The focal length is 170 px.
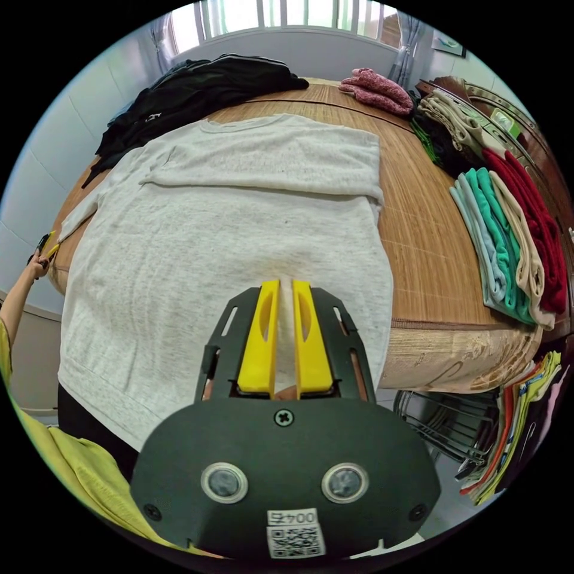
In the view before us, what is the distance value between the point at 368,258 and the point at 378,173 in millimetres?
187

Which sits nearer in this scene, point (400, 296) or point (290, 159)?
point (400, 296)

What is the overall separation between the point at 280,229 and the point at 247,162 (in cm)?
15.9

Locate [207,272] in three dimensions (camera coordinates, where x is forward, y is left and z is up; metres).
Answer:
(0.187, 0.098, 0.024)

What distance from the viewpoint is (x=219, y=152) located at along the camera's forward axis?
0.805 feet

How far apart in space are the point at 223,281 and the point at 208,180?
0.185 m

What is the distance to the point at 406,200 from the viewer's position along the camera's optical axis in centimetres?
23.7

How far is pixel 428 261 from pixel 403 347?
5.54 inches

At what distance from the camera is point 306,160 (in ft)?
0.778

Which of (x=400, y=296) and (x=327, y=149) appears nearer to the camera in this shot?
(x=400, y=296)

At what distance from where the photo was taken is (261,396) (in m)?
0.060

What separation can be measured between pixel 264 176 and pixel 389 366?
0.318 m

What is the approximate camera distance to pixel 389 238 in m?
0.211

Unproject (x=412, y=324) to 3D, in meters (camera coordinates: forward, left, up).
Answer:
(0.175, -0.159, -0.041)

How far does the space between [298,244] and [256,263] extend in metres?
0.056

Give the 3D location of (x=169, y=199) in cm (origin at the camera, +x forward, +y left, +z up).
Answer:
(22.7, 21.3, 16.7)

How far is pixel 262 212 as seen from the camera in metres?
0.213

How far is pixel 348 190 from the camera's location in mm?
200

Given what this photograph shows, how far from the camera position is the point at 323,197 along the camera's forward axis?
21.9 cm

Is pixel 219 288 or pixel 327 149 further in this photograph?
pixel 327 149

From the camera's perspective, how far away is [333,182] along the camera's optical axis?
0.681 ft
